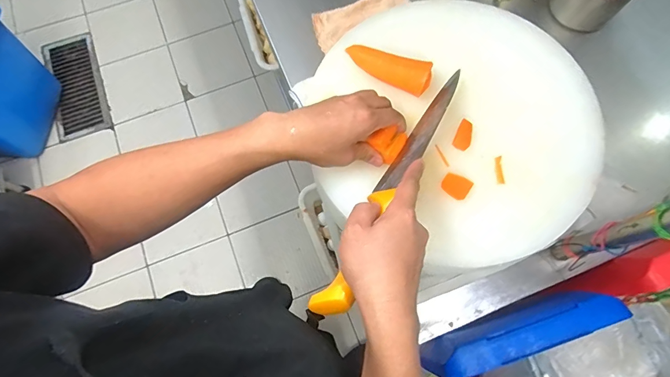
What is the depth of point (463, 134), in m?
0.46
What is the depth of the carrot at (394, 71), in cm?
47.2
